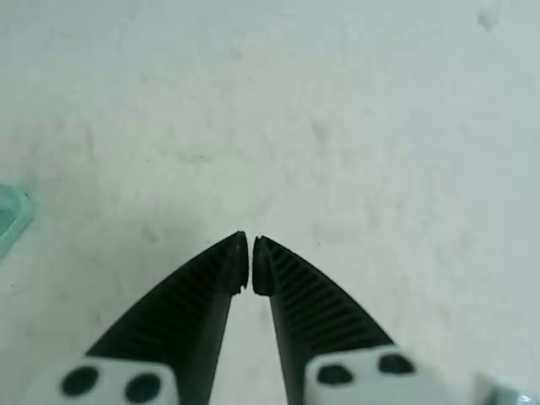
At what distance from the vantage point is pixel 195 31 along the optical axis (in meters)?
0.263

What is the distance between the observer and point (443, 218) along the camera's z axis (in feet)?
0.698

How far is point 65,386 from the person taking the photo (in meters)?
0.074

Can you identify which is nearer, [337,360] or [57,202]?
[337,360]

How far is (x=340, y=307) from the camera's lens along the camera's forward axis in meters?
0.102

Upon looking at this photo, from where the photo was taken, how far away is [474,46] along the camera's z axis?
26.1 cm

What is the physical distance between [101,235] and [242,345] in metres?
0.096

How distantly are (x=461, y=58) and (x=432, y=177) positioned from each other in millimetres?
95

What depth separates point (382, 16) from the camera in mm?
270

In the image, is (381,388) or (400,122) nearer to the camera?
(381,388)

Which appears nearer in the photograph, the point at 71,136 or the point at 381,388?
the point at 381,388

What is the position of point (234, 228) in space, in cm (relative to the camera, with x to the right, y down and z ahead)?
(-2.5, 1.4, 20.9)

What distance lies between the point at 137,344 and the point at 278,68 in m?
0.207

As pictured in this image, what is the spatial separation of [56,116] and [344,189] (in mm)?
181

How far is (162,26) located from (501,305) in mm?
270

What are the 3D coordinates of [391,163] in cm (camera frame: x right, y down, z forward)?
(6.6, -2.4, 22.6)

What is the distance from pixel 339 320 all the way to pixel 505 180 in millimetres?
176

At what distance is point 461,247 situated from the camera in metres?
0.207

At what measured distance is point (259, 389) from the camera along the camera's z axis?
17.6 centimetres

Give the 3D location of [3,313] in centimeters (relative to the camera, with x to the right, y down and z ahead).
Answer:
(-13.7, 5.5, 18.8)

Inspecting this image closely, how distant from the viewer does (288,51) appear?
25.8 cm
